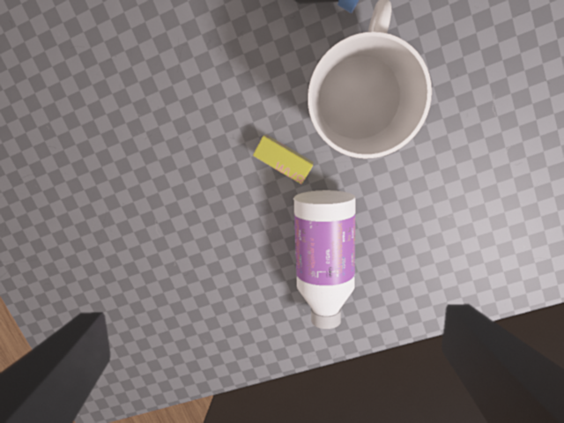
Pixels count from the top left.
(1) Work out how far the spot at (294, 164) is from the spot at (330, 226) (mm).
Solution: About 69 millimetres.
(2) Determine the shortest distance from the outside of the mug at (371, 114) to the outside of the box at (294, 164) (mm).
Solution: About 32 millimetres.
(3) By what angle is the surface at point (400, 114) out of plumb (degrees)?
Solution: About 5°.
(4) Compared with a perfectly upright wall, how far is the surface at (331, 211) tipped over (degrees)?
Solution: About 77°.
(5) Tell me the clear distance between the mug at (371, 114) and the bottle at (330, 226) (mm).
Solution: About 46 millimetres.
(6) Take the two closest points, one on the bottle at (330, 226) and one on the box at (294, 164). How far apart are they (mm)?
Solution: About 11 millimetres.
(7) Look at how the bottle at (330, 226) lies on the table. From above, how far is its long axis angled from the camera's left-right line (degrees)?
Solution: About 88°.
